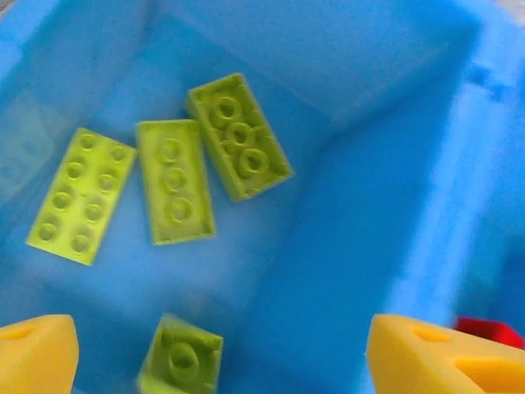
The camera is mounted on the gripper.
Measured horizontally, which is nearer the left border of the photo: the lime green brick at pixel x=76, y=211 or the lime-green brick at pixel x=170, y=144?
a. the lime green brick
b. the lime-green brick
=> a
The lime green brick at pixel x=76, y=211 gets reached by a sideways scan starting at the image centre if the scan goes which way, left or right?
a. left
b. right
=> a
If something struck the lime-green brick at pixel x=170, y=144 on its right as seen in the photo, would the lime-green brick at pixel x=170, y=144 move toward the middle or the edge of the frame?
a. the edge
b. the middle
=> a
